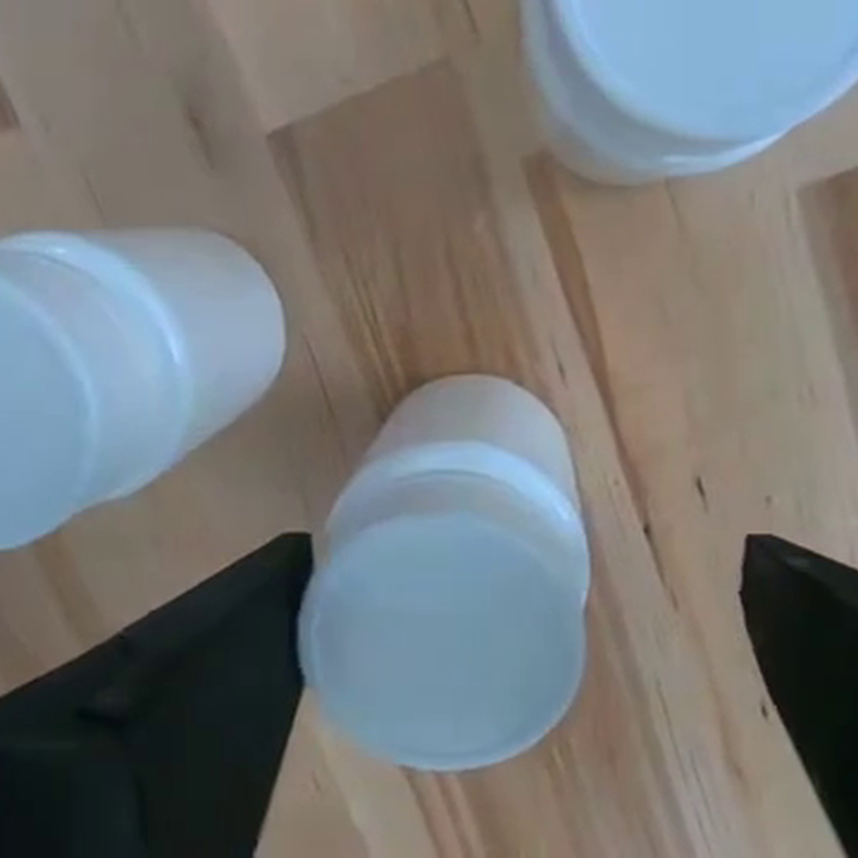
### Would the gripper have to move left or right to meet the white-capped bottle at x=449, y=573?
The white-capped bottle at x=449, y=573? left.

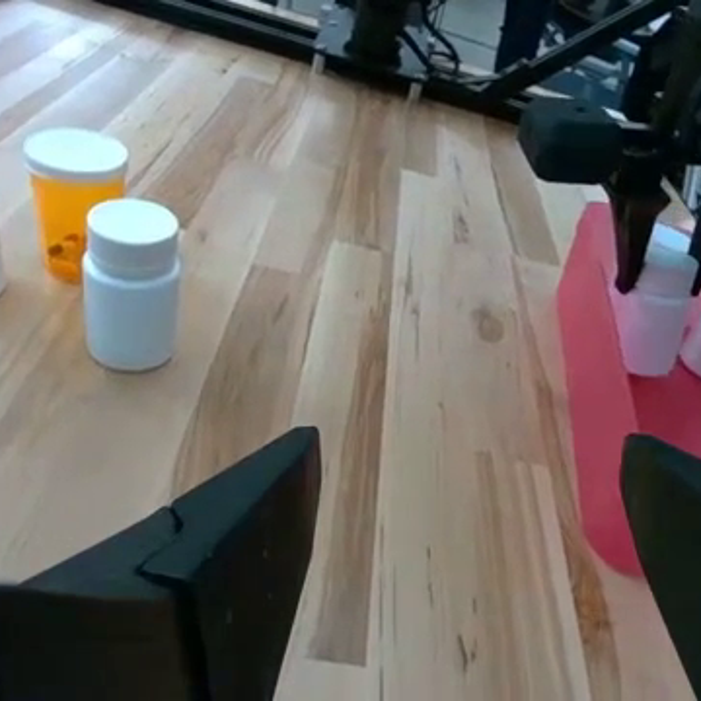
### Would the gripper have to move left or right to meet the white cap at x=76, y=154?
The white cap at x=76, y=154? left.

